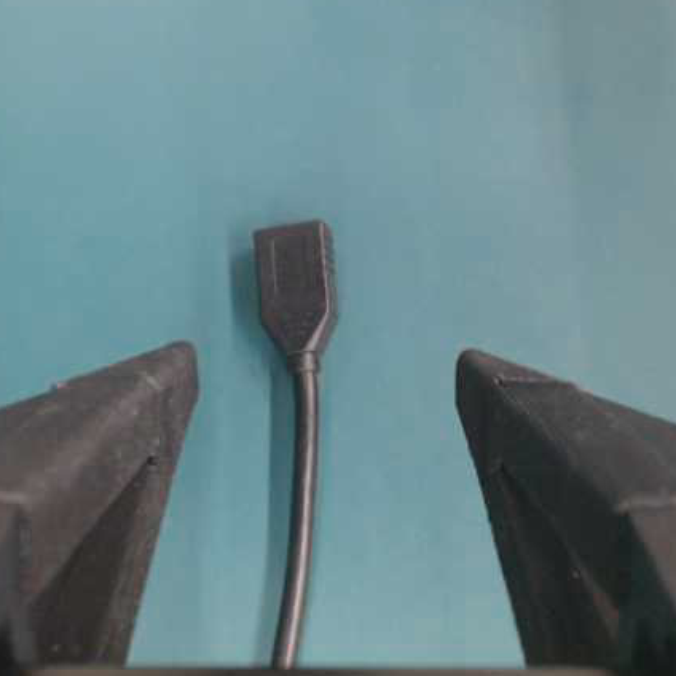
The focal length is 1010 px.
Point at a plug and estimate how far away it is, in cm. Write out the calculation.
Location: (292, 252)
Edges: (291, 225), (304, 370)
Size in the image = √((304 − 291)² + (370 − 225)²) = 146 px
Actual size ≈ 3.4 cm
Distance = focal length × actual size ÷ size in the image = 1010 × 3.4 ÷ 146 = 23.5 cm
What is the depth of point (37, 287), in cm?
26.3
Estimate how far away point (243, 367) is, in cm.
25.2
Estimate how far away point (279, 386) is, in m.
0.25
